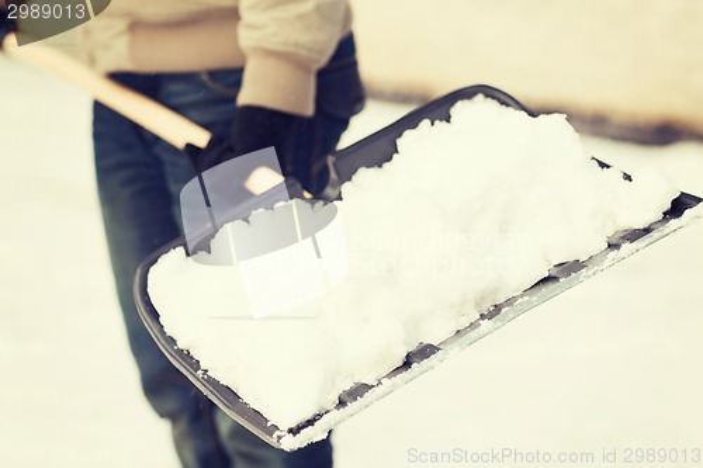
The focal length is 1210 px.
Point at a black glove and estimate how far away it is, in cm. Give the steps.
Pixel: (250, 138)
Edge pixels: (189, 155), (300, 118)
Size in pixels = sqrt((300 - 189)^2 + (155 - 118)^2) = 117 px
Physical size: about 14.8 cm
Depth = focal length * physical size / size in pixels = 1210 * 14.8 / 117 = 153.1 cm
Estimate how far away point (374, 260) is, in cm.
131.9
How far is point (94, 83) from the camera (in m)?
1.609
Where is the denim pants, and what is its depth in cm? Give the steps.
Pixel: (156, 222)
Edge pixels: (190, 467), (198, 75)
Size in pixels = sqrt((198 - 190)^2 + (467 - 75)^2) = 392 px
Physical size: about 52.6 cm
Depth = focal length * physical size / size in pixels = 1210 * 52.6 / 392 = 162.4 cm
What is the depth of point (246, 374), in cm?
124.3
